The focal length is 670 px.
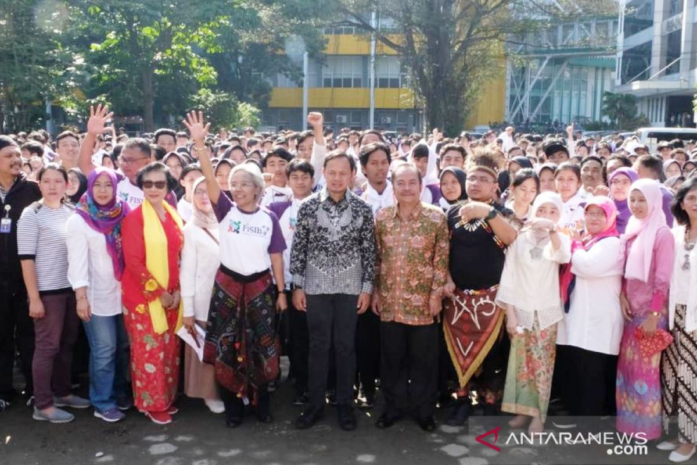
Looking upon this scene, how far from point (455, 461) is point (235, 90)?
1321 inches

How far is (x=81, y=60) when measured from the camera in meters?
22.9

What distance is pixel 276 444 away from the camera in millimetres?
4078

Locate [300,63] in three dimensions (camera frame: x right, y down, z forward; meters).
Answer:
(-2.84, -10.00, 39.78)

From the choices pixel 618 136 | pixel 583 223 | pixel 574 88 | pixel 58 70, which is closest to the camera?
pixel 583 223

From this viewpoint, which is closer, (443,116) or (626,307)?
(626,307)

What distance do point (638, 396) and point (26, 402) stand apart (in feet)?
13.1

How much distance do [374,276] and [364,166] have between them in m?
1.05

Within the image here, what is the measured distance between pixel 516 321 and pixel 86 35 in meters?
25.2

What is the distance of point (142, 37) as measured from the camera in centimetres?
2155

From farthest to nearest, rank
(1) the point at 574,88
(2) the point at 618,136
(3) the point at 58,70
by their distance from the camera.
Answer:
(1) the point at 574,88, (3) the point at 58,70, (2) the point at 618,136

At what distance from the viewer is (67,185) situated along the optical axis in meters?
4.44

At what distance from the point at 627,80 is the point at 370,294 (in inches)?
1731

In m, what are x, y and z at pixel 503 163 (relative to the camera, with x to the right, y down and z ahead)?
(1.02, -0.45, 4.43)

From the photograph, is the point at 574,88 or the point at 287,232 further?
the point at 574,88

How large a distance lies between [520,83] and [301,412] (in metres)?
37.9

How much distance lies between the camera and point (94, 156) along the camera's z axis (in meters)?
8.16

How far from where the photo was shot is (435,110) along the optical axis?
73.5ft

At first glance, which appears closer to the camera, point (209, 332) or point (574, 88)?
point (209, 332)

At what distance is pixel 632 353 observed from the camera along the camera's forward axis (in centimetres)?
397

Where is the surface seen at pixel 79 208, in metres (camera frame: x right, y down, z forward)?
(-1.69, -0.15, 4.22)

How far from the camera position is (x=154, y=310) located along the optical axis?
425 centimetres

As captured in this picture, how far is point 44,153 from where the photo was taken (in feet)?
26.1
